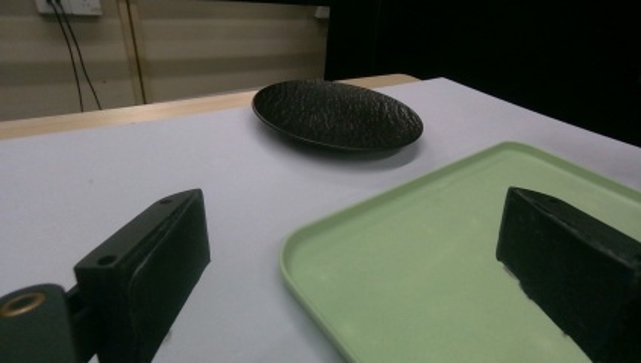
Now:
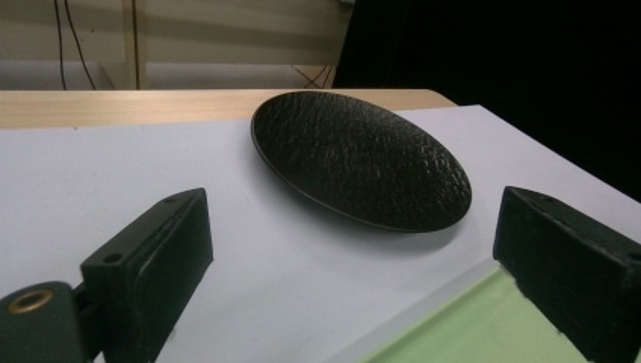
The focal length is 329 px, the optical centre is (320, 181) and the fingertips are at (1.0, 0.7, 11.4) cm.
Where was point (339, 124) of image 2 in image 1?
[319, 101]
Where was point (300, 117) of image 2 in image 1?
[288, 98]
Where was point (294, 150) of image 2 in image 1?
[285, 118]
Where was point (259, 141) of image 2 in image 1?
[260, 113]
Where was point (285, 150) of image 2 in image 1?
[279, 118]
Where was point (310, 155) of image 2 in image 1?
[298, 120]
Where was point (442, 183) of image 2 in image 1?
[401, 126]
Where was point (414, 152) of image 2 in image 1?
[380, 110]
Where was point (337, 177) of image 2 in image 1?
[320, 131]
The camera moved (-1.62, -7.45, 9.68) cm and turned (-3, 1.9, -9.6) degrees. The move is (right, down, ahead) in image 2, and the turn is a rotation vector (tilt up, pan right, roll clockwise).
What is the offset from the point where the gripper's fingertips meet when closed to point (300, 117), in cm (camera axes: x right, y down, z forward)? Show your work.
Match in image 1: (288, 98)
Lens distortion: small
Corrected for the turn = (288, 98) rotated by (3, -1.9, 9.6) degrees = (292, 74)
Disparity in y = 74 - 117 = -43 px
Pixels from centre = 74 - 181 = -107 px
Depth = (focal length * move down - pixels from centre * move ahead) / disparity = (329 * (-7.45) - (-107) * 9.68) / (-43) = (-2451.05 - (-1035.76)) / (-43) = -1415.29 / (-43) = 32.9 cm
Right of the camera = (x - centre x) * depth / focal length = (300 - 320) * 32.9 / 329 = -2.0 cm
Down from the camera = (y - centre y) * depth / focal length = (117 - 181) * 32.9 / 329 = -6.4 cm
Offset = (right, down, depth) - fingertips = (-2.0, -6.4, 32.9) - (1.0, 0.7, 11.4) = (-3.0, -7.1, 21.5) cm
Would the fingertips close on that exact spot? no
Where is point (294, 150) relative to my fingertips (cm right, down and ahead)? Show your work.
Match in image 1: (285, 118)
Lens distortion: small
Corrected for the turn = (285, 118) rotated by (3, -1.9, 9.6) degrees = (286, 94)
Disparity in y = 94 - 150 = -56 px
Pixels from centre = 94 - 181 = -87 px
Depth = (focal length * move down - pixels from centre * move ahead) / disparity = (329 * (-7.45) - (-87) * 9.68) / (-56) = (-2451.05 - (-842.16)) / (-56) = -1608.89 / (-56) = 28.7 cm
Right of the camera = (x - centre x) * depth / focal length = (294 - 320) * 28.7 / 329 = -2.3 cm
Down from the camera = (y - centre y) * depth / focal length = (150 - 181) * 28.7 / 329 = -2.7 cm
Offset = (right, down, depth) - fingertips = (-2.3, -2.7, 28.7) - (1.0, 0.7, 11.4) = (-3.3, -3.4, 17.3) cm
Would the fingertips close on that exact spot? no
